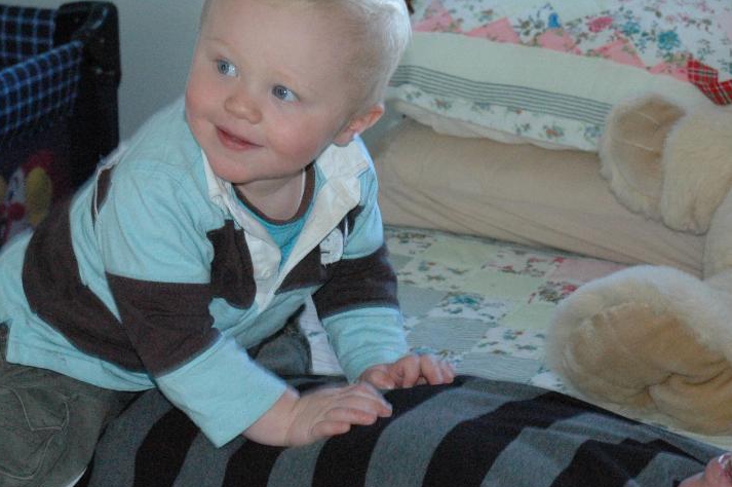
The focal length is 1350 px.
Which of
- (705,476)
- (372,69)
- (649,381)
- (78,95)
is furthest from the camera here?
(78,95)

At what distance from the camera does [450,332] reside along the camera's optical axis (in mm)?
1846

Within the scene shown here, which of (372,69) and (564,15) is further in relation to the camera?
(564,15)

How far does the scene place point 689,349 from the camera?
1546 mm

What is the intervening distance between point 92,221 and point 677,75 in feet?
3.27

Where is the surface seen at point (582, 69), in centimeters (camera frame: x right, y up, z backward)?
(33, 27, -204)

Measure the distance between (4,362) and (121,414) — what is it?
0.42ft

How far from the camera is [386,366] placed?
1.41 meters

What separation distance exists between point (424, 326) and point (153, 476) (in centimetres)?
65

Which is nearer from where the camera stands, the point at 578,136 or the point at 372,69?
the point at 372,69

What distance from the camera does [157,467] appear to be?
4.24ft

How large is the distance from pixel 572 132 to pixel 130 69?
4.56 ft

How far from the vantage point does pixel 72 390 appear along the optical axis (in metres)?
1.37

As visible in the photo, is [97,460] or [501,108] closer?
[97,460]

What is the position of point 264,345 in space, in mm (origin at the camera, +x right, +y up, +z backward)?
(-112, -114, -1518)

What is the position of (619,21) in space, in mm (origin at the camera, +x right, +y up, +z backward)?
(391, 344, -2061)

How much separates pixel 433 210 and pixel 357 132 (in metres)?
0.81

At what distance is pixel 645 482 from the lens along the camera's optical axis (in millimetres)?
1170

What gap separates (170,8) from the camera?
3.05m

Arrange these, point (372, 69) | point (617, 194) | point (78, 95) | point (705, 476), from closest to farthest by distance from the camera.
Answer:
point (705, 476)
point (372, 69)
point (617, 194)
point (78, 95)

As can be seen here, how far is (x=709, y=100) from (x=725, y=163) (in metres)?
0.14

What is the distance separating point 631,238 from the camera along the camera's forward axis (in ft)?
6.60

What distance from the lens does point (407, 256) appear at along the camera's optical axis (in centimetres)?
211
